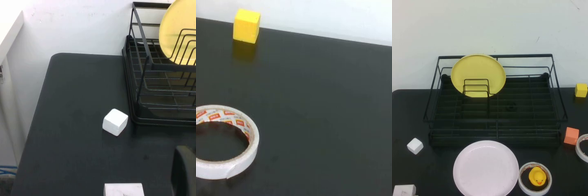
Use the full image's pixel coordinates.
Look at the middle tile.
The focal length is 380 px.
How wide do my fingers need to spread to hold the yellow cube at [246, 25]?
=> roughly 3.9 cm
Give me the depth of the tape roll at [214, 141].
=> roughly 43.3 cm
how far is the yellow cube at [246, 25] from the tape roll at [214, 141] in real life
=> roughly 22.2 cm
